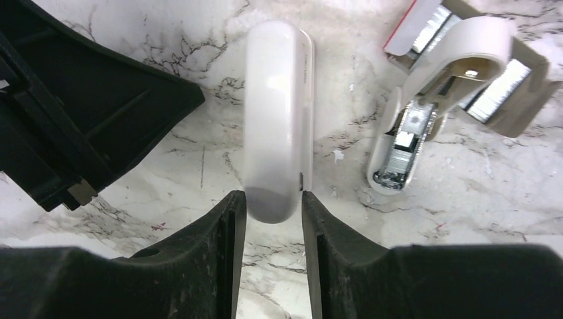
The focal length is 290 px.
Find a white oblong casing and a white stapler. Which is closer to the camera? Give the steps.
White oblong casing: at (280, 48), depth ≈ 13.5 cm
White stapler: at (466, 61), depth ≈ 10.4 cm
Depths: 10.4 < 13.5
Answer: white stapler
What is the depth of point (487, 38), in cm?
9.7
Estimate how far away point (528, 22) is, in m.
0.151
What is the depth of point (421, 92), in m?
0.140
